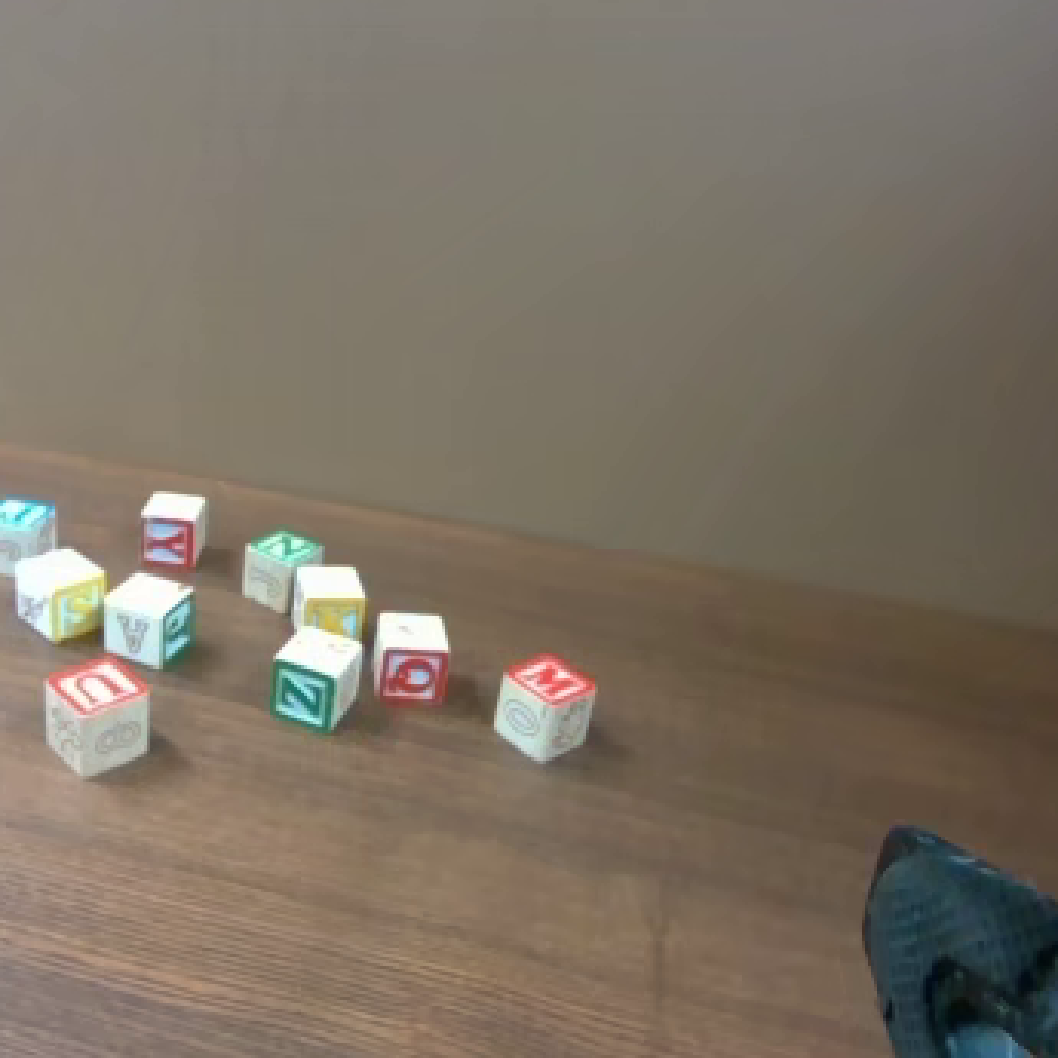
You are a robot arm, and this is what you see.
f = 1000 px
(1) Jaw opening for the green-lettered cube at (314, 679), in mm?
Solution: Best guess: 37 mm.
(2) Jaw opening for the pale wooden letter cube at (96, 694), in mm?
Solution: Best guess: 38 mm.
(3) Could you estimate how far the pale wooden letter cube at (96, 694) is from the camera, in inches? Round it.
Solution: I'd estimate 15 in.
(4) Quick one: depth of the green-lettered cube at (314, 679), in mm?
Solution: It's about 421 mm away.
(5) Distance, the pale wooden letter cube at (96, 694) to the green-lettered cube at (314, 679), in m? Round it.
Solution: Straight line: 0.09 m.
